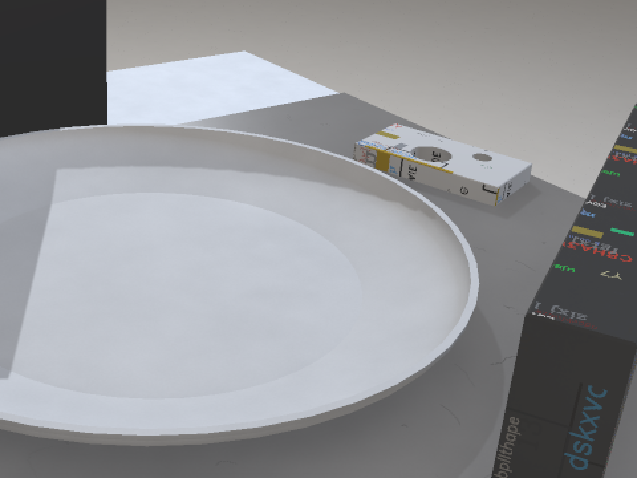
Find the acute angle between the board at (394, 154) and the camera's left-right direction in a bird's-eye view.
33 deg

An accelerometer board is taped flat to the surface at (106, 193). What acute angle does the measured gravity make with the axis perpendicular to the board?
7 deg

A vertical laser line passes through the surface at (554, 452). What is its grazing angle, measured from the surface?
0 deg

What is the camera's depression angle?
26 deg

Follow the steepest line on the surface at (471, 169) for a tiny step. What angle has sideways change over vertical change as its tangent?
90 deg

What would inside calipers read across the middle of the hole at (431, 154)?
24 millimetres

